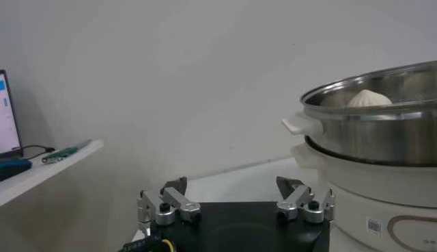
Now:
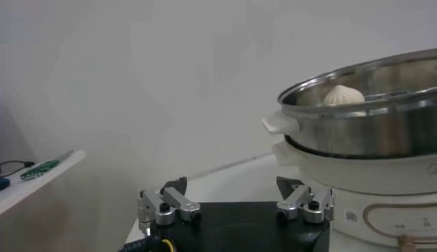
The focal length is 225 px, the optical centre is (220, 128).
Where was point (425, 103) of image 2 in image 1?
out of view
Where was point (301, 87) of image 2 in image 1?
[325, 90]
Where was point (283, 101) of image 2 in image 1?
[306, 102]
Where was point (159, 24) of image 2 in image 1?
[183, 20]
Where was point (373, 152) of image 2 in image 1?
[403, 159]
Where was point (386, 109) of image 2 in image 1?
[420, 113]
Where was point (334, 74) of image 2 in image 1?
[362, 78]
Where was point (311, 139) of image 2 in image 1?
[335, 142]
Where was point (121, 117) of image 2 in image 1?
[139, 110]
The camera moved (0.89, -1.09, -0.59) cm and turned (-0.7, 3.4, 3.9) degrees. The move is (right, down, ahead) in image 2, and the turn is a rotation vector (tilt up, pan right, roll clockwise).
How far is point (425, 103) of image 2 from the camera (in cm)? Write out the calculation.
Same point in image 1: out of view, so can't triangulate
Depth ~ 23.0 cm
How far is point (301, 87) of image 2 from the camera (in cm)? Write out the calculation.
Same point in image 1: (325, 90)
Lens distortion: small
Corrected for the turn = (325, 90) rotated by (0.7, -3.4, -3.9) degrees = (307, 82)
Disparity in x = 307 - 301 = 6 px, too small to triangulate
Depth ~ 47.5 cm
